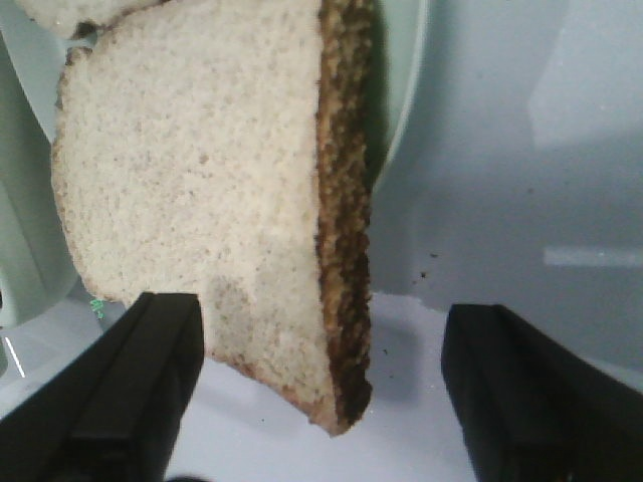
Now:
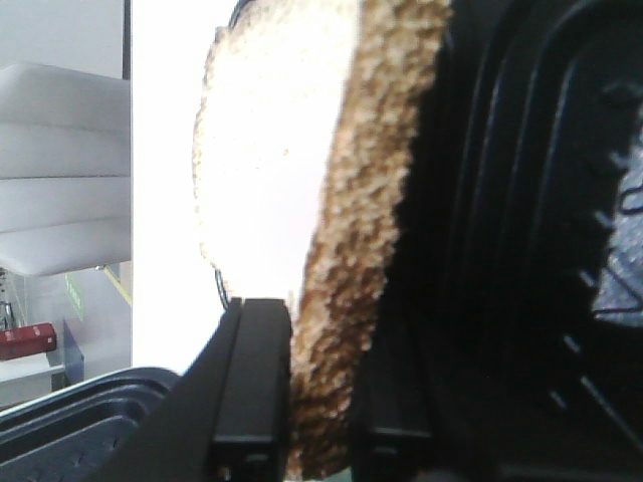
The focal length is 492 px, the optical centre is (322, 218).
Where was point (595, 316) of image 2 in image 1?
out of view
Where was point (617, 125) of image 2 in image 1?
out of view
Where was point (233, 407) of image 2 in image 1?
on the gripper
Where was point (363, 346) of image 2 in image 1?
moved
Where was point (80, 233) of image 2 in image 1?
out of view
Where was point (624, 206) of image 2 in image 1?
out of view
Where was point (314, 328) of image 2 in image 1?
moved
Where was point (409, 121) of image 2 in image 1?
moved
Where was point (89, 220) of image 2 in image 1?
out of view
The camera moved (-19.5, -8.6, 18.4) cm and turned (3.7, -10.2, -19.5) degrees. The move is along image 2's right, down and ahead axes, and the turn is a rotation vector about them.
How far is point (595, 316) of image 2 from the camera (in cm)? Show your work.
In image 1: out of view, so can't triangulate
Estimated depth ≈ 9.5 cm
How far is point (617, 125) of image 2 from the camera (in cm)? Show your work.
In image 1: out of view, so can't triangulate
Estimated depth ≈ 8.9 cm
